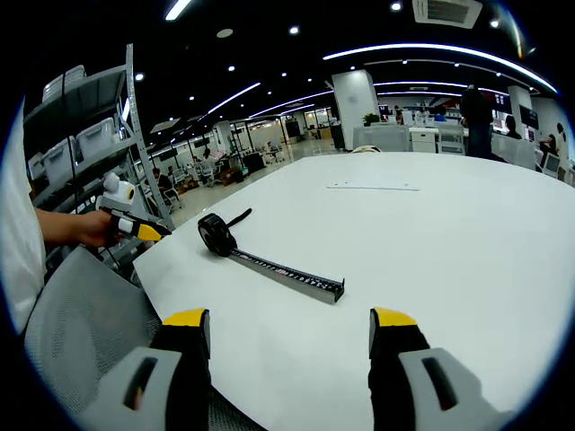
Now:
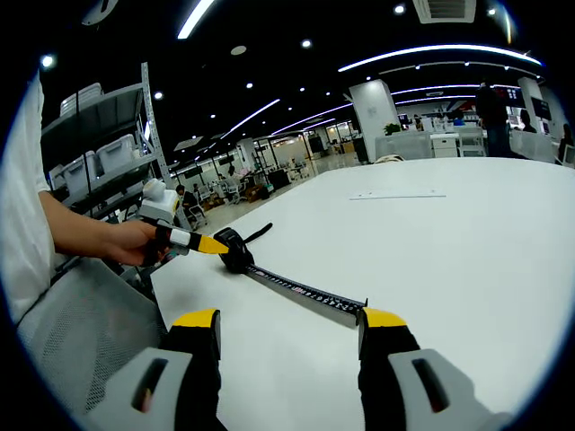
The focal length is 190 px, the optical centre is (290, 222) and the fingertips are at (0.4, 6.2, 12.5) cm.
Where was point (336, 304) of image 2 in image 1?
[316, 284]
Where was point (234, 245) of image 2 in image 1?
[219, 230]
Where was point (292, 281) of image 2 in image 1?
[275, 264]
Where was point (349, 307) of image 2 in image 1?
[329, 286]
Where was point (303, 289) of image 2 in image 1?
[286, 271]
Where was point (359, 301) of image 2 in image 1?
[337, 281]
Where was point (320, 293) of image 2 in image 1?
[301, 274]
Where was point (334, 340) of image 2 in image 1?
[316, 318]
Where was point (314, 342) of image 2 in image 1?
[298, 318]
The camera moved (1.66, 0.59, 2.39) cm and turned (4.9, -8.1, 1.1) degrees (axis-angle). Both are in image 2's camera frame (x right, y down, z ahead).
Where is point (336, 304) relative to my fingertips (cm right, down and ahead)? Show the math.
Match in image 1: (316, 284)
Lens distortion: too large to triangulate
Depth by eye ≈ 20.1 cm
Right of the camera ≈ 5.3 cm
Down from the camera ≈ 9.6 cm
From the fingertips = (right, down, depth) - fingertips = (5.3, 9.6, 20.1) - (0.4, 6.2, 12.5) = (4.9, 3.4, 7.6) cm
Between the fingers? no
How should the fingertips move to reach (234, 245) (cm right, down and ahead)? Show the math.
Match in image 1: (219, 230)
Lens distortion: too large to triangulate
Depth by eye ≈ 35.3 cm
Right of the camera ≈ -10.7 cm
Down from the camera ≈ 4.5 cm
From the fingertips = (right, down, depth) - fingertips = (-10.7, 4.5, 35.3) - (0.4, 6.2, 12.5) = (-11.1, -1.7, 22.8) cm
Between the fingers? no
